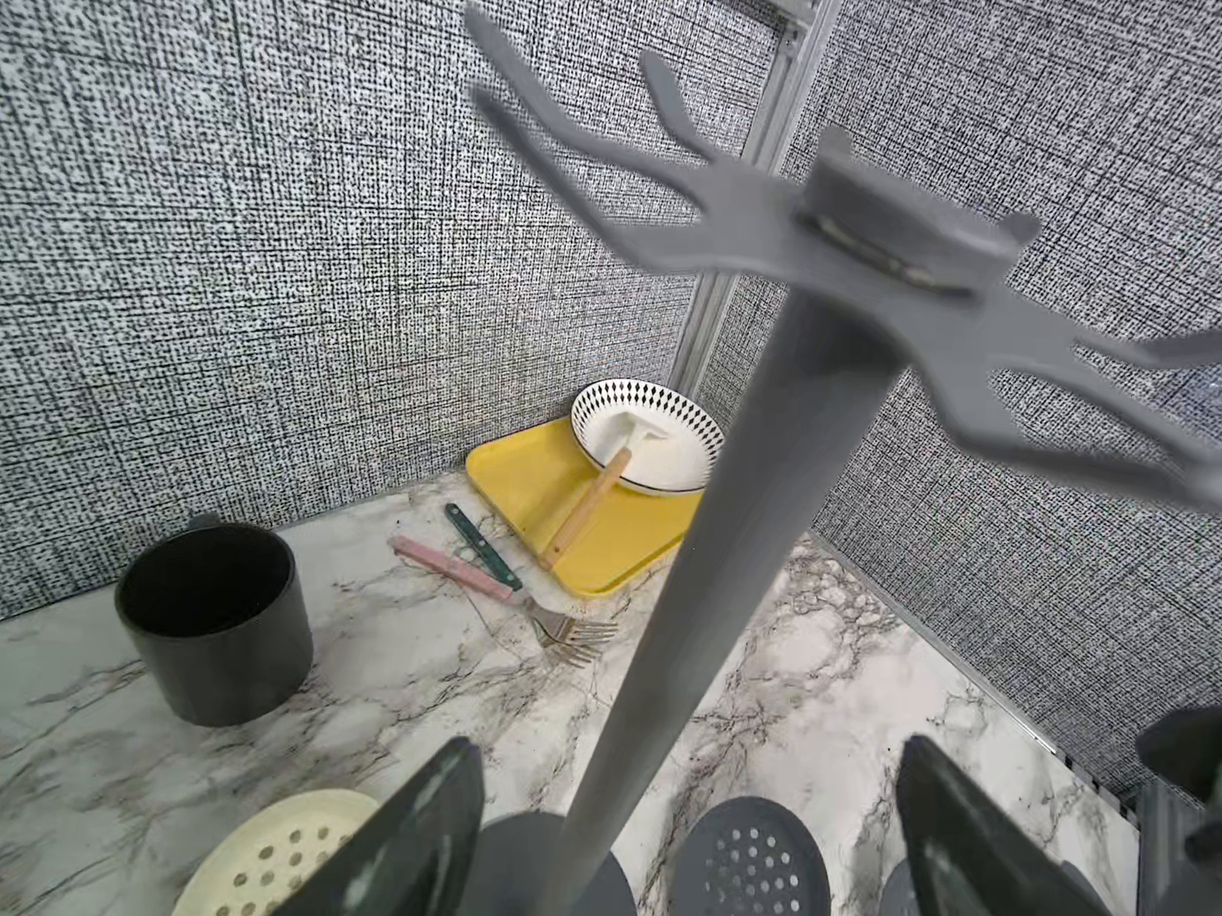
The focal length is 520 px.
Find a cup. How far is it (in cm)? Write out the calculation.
Location: (210, 606)
Opposite edges: (177, 534), (275, 707)
Span in pixels = √((275 - 177)² + (707 - 534)²) = 199 px
Actual span ≈ 11.7 cm
Distance from the camera = focal length × actual span / span in pixels = 520 × 11.7 / 199 = 30.6 cm
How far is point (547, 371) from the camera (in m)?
0.60
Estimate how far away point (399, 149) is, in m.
0.37
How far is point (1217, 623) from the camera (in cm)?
47.9
